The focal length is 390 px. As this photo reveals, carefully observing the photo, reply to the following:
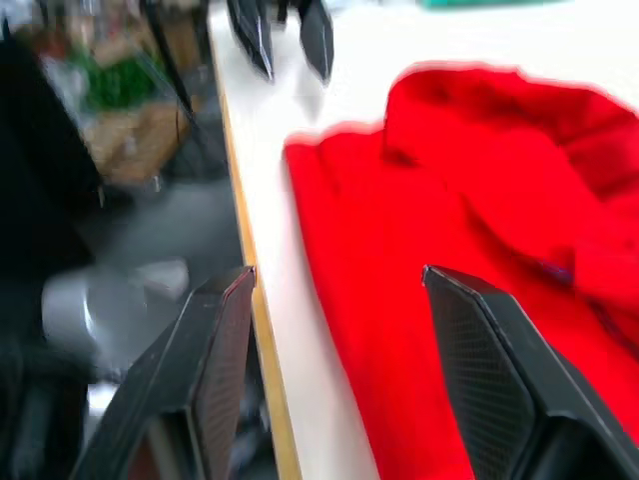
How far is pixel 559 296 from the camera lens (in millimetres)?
169

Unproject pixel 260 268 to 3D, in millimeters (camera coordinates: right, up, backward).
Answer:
(-31, -16, -201)

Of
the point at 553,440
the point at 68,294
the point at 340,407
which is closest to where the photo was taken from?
the point at 553,440

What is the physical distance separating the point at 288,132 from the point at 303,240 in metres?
0.106

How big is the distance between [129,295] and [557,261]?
37.3cm

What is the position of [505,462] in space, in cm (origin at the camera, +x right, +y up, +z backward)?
(3.0, -3.6, -6.2)

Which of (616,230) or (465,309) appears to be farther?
(616,230)

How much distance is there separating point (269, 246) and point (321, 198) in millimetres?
42

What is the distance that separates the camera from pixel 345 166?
0.243 metres

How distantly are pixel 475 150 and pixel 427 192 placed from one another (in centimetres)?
4.6

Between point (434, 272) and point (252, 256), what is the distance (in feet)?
0.431

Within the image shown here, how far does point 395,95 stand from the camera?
0.885ft

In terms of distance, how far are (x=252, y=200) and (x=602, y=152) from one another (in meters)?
0.201

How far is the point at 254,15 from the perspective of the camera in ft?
0.893

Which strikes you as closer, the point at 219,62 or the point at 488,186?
the point at 488,186

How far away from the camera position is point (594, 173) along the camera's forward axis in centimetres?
21.5

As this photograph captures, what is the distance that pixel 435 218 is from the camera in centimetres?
20.8

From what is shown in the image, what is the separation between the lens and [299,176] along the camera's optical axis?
0.238 metres

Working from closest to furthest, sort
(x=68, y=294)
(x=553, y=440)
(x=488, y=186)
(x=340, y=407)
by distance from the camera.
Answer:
1. (x=553, y=440)
2. (x=340, y=407)
3. (x=488, y=186)
4. (x=68, y=294)

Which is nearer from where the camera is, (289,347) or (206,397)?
(206,397)

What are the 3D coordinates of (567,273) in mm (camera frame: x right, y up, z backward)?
(108, -16, -169)

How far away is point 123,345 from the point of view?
1.186 ft

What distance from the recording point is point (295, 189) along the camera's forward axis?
234 mm
